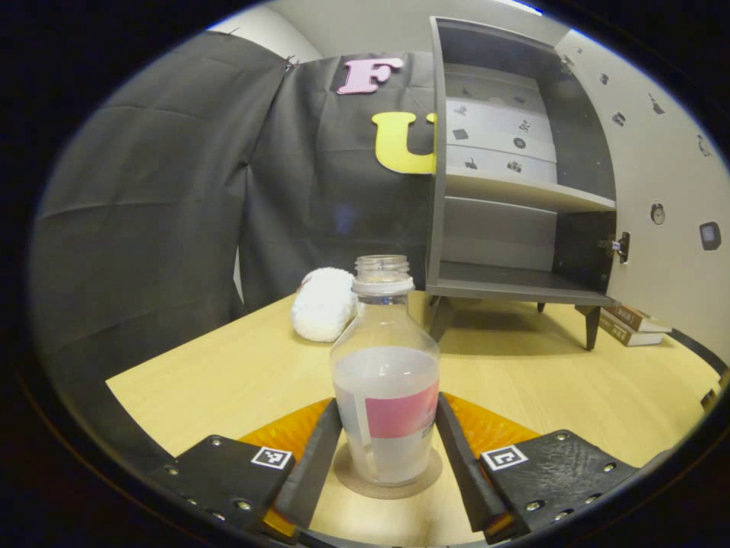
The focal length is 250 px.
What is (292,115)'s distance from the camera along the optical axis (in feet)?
2.711

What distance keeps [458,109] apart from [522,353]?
2.521 ft

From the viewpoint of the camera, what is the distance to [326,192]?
2.810 feet

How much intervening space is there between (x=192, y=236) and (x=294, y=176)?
466mm

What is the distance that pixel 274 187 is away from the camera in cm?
88.2

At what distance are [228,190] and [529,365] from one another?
3.688 ft

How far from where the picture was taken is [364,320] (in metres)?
0.121

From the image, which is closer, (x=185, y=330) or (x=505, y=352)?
(x=505, y=352)

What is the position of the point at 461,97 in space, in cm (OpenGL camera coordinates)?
(28.5, 63.8, -52.8)

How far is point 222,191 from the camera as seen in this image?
792mm

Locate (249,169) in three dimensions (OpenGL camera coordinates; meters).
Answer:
(-0.511, 0.510, -0.883)

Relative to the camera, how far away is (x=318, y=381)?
0.318 meters

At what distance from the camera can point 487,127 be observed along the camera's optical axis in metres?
0.527

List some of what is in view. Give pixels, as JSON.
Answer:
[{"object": "coaster", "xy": [388, 492]}]

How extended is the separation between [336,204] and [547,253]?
0.724 metres

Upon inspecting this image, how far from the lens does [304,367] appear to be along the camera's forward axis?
1.157 ft

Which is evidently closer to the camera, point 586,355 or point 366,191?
point 586,355
